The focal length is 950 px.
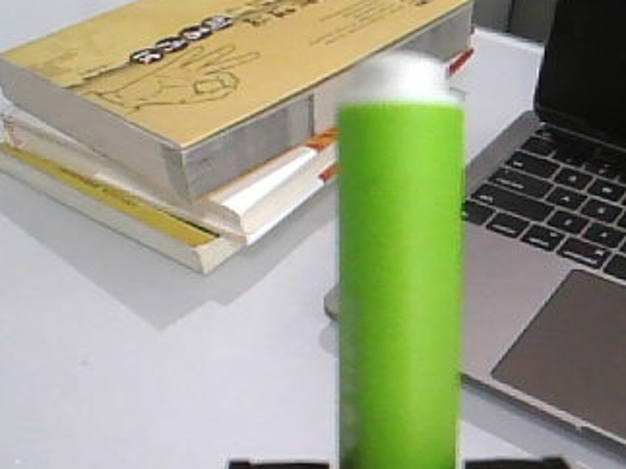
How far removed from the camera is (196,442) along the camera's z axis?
36.9cm

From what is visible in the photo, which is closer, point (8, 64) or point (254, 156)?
point (254, 156)

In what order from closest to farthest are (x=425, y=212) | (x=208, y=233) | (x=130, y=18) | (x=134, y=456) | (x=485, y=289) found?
(x=425, y=212) → (x=134, y=456) → (x=485, y=289) → (x=208, y=233) → (x=130, y=18)

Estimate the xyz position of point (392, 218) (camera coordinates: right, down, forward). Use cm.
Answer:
(0.8, -0.2, 9.9)

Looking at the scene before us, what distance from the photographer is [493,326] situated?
15.89 inches

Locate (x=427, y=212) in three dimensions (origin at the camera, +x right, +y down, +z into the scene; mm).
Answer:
(12, -2, 100)

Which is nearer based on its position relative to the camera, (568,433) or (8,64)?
(568,433)

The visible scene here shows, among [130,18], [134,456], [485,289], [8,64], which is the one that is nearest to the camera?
[134,456]

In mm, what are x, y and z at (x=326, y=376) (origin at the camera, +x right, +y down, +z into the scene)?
(6, 59, 395)

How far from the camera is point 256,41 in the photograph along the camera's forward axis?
1.608 feet

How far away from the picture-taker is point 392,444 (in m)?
0.103

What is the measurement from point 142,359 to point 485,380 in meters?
0.144

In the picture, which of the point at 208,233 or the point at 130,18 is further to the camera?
the point at 130,18

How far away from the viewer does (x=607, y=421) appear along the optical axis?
0.360 metres

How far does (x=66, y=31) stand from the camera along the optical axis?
1.682 feet

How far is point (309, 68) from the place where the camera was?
46.2cm

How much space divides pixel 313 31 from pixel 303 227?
0.103 metres

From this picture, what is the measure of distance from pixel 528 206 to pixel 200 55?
0.587 ft

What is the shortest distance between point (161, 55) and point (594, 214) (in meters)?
0.228

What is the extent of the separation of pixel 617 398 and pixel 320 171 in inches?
7.28

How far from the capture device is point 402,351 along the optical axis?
0.332ft

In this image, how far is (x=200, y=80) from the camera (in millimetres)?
459

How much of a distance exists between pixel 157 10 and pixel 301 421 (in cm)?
26.0
